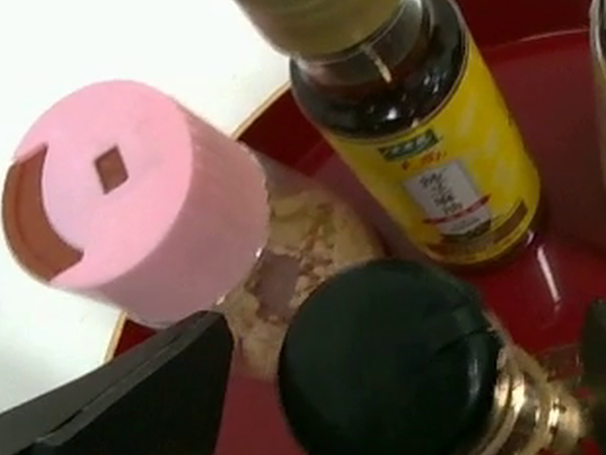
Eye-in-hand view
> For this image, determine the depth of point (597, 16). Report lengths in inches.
Approximately 5.7 inches
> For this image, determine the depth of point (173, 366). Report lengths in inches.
Approximately 4.8 inches
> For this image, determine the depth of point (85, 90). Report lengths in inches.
Approximately 6.9 inches
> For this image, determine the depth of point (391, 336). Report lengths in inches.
Approximately 5.2 inches
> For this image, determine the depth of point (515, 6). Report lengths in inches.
Approximately 9.5 inches
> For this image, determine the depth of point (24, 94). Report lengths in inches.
Approximately 13.5 inches
